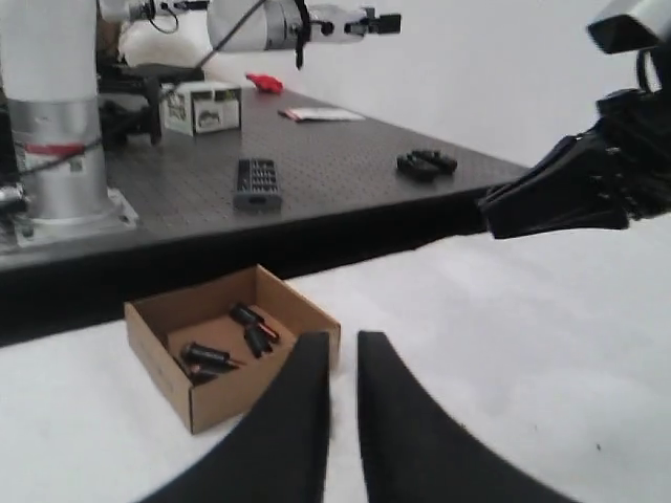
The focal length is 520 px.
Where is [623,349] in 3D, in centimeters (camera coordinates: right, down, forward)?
(30.3, 12.7, 55.2)

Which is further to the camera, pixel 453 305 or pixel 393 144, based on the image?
pixel 393 144

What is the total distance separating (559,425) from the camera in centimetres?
44.1

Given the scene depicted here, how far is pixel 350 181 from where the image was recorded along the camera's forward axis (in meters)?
0.867

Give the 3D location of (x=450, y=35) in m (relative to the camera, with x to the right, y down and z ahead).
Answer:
(0.242, -0.413, 1.104)

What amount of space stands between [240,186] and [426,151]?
0.388m

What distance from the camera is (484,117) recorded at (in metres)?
1.076

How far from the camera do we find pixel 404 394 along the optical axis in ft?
0.286

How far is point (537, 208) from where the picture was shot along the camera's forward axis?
1.004ft

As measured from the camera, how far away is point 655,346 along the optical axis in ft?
1.842

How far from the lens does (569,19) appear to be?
0.878 metres

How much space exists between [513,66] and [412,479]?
104.2 centimetres

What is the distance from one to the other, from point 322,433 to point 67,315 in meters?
0.560

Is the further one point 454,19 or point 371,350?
point 454,19

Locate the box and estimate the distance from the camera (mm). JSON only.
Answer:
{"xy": [225, 405], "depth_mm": 416}

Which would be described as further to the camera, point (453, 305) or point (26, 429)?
point (453, 305)

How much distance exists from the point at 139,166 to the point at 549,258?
663 mm

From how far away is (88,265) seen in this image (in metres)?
0.572
